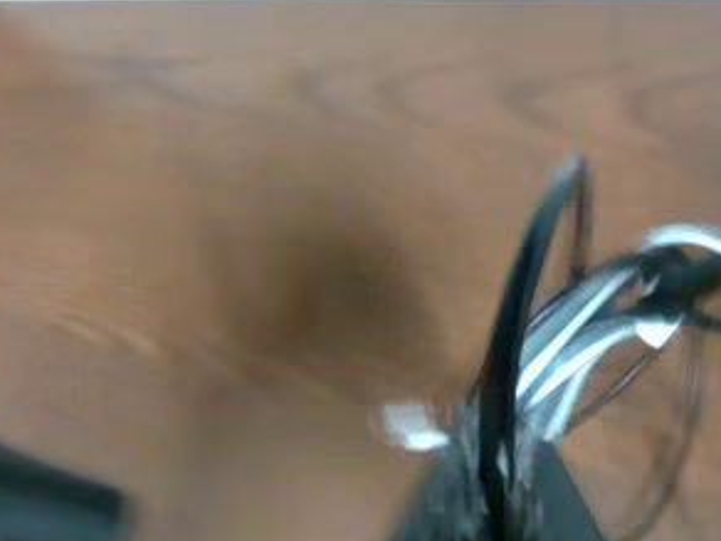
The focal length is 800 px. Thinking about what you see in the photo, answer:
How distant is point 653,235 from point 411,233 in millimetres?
160

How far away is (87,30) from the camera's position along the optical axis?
0.80 m

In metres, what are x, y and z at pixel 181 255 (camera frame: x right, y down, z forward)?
(-0.130, -0.012, 0.625)

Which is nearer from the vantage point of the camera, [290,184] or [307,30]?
[290,184]

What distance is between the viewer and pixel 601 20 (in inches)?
20.98

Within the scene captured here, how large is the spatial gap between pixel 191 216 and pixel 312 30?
0.18 meters

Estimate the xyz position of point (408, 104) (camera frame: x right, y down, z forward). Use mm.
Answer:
(37, -121, 581)

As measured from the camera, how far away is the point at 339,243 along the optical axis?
56.1cm

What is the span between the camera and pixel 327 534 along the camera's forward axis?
0.48 metres

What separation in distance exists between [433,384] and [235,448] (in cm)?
13.8

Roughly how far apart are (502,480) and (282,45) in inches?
24.67

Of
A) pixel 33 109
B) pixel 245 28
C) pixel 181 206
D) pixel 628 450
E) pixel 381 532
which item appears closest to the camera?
pixel 628 450

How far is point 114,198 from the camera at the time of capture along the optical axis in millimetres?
683

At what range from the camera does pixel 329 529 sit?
1.588 feet

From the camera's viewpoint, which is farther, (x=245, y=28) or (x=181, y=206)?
(x=245, y=28)

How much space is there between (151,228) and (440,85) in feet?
0.82

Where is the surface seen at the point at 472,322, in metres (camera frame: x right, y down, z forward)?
(0.070, 0.031, 0.491)

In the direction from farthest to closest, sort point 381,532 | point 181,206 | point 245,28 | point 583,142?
point 245,28 > point 181,206 > point 583,142 > point 381,532

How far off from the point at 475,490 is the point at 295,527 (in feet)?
1.44

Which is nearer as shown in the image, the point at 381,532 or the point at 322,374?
the point at 381,532

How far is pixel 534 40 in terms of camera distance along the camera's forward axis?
55.2cm

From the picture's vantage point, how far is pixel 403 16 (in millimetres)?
619

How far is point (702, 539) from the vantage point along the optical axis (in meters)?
0.39
